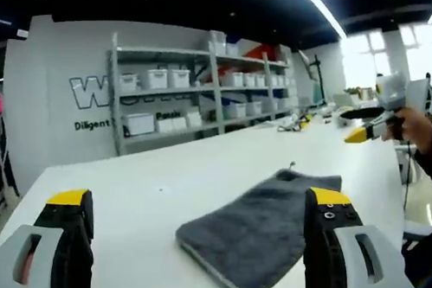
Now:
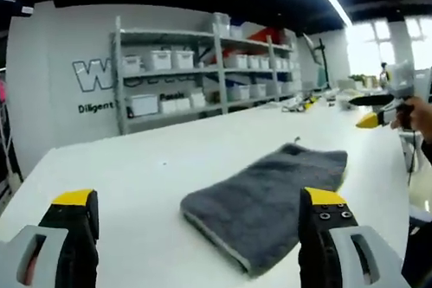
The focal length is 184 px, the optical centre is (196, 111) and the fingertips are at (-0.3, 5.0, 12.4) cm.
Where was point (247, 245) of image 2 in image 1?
[240, 275]
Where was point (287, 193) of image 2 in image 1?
[283, 222]
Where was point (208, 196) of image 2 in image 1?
[202, 226]
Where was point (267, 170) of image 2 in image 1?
[262, 199]
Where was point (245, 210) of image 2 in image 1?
[240, 241]
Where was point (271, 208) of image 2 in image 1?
[265, 238]
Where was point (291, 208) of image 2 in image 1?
[284, 238]
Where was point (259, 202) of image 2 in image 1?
[254, 232]
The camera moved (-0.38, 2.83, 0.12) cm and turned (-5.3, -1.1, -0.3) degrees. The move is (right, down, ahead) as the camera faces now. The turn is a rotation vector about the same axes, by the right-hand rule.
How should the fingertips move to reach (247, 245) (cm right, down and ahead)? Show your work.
In image 1: (240, 275)
Lens distortion: too large to triangulate
Estimated depth ≈ 16.6 cm
Right of the camera ≈ 5.9 cm
Down from the camera ≈ 15.7 cm
Offset = (right, down, depth) − fingertips = (5.9, 15.7, 16.6) − (-0.3, 5.0, 12.4) = (6.2, 10.7, 4.2) cm
Between the fingers? no
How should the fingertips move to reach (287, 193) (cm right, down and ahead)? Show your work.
In image 1: (283, 222)
Lens distortion: too large to triangulate
Estimated depth ≈ 24.7 cm
Right of the camera ≈ 14.7 cm
Down from the camera ≈ 13.2 cm
Offset = (right, down, depth) − fingertips = (14.7, 13.2, 24.7) − (-0.3, 5.0, 12.4) = (15.0, 8.2, 12.3) cm
Between the fingers? no
